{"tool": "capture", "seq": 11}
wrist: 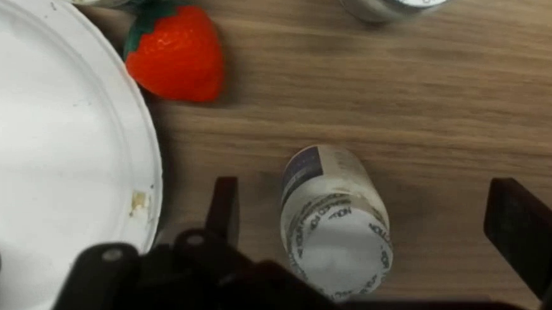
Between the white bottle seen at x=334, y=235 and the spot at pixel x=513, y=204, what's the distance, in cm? 6.2 centimeters
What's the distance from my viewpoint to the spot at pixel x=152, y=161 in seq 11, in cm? 23.5 centimeters
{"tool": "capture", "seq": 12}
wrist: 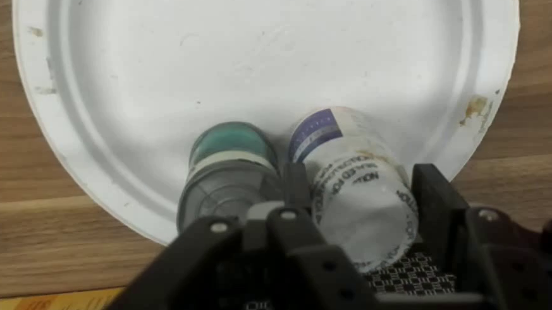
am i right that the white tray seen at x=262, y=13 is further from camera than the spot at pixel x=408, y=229 yes
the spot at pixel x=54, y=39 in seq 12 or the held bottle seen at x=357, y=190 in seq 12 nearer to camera the held bottle seen at x=357, y=190 in seq 12
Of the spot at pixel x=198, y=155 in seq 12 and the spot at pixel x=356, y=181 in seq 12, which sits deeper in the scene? the spot at pixel x=198, y=155 in seq 12
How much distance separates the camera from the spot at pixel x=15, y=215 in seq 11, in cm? 26.5 centimeters
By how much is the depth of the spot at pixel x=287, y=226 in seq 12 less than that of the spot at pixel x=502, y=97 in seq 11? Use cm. 12.1 centimeters
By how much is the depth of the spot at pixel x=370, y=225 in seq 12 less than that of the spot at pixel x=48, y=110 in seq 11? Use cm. 9.1 centimeters
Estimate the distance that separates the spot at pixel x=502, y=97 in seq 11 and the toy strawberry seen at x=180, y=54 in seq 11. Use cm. 16.8 centimeters
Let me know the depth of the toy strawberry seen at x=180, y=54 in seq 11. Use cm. 20.0 centimeters
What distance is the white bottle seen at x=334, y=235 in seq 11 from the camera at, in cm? 17.5 centimeters
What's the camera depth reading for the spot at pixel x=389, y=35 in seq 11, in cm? 23.6 centimeters
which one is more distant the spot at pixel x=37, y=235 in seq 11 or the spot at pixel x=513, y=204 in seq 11 the spot at pixel x=37, y=235 in seq 11
